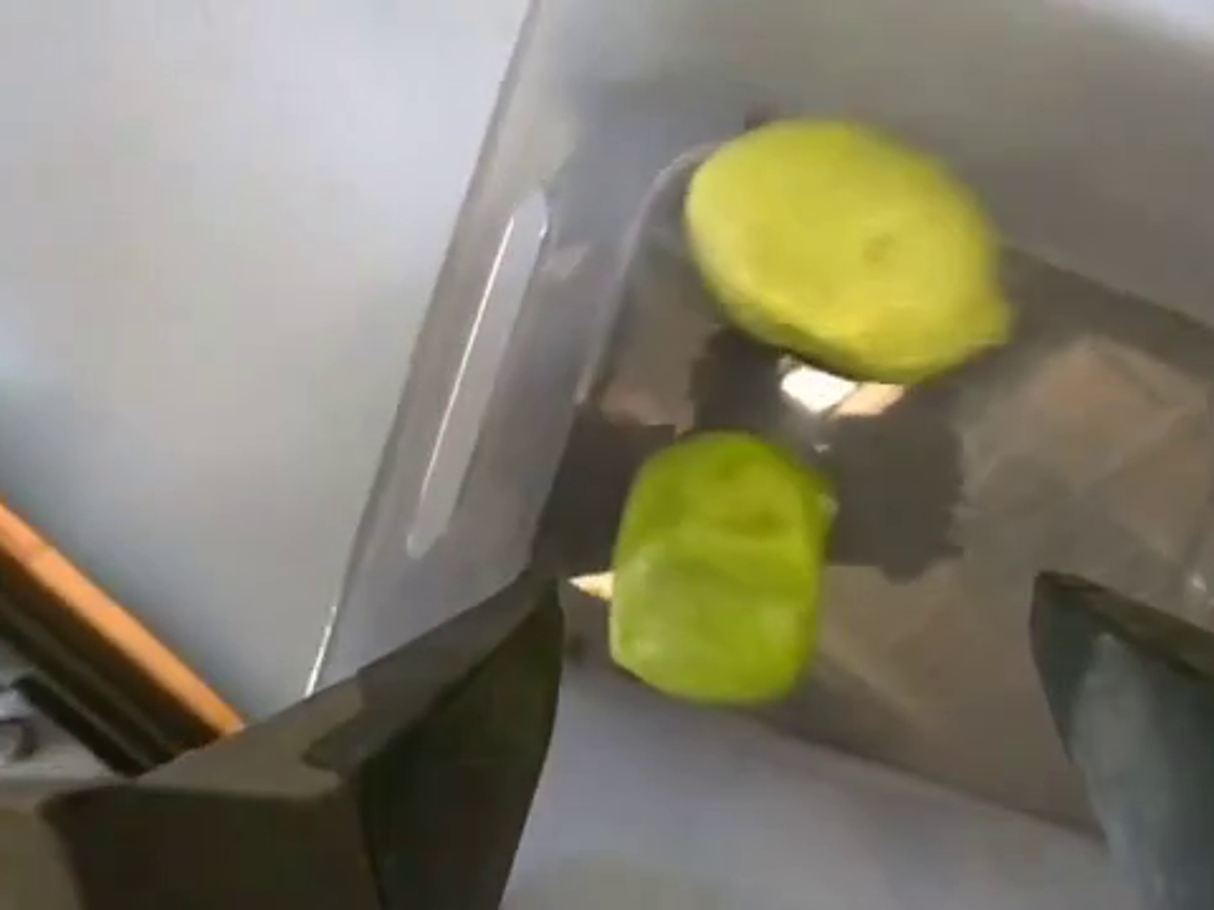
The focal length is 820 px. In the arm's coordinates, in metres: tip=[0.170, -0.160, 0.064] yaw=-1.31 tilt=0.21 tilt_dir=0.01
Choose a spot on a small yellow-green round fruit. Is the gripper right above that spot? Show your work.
Small yellow-green round fruit: at (729, 506)
Where the gripper would land: (785, 565)
Offset right in the image ~ -0.009 m
Offset up in the image ~ 0.009 m
Image right, in the arm's axes = (cos(yaw), sin(yaw)) = (cos(-1.31), sin(-1.31)) = (0.258, -0.966)
Image up, in the arm's axes = (-sin(yaw), cos(yaw)) = (0.966, 0.258)
Move = offset right * image right + offset up * image up = -0.009 * (0.258, -0.966) + 0.009 * (0.966, 0.258) = (0.006, 0.011) m
Goal = tip + move = (0.170, -0.160) + (0.006, 0.011) = (0.176, -0.149) m
Length of the move = sqrt(0.006**2 + 0.011**2) = 0.013 m
Lined up (within 0.02 m)? 0.013 < 0.02, so yes
